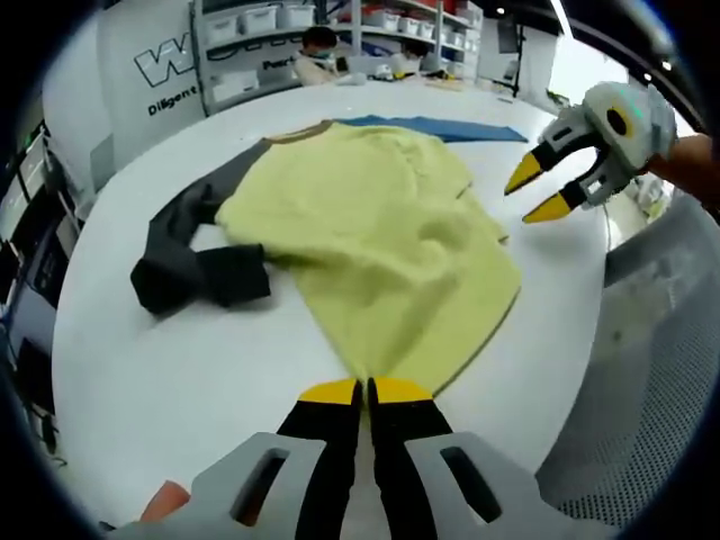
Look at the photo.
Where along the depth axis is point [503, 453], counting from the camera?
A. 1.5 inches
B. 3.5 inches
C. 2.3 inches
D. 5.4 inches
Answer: B.
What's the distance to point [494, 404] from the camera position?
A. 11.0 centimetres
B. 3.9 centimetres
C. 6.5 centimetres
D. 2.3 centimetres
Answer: A.
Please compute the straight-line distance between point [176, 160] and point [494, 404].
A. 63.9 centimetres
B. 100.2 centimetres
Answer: A.
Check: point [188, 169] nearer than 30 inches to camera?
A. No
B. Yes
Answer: B.
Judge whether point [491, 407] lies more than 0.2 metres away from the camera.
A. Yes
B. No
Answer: B.
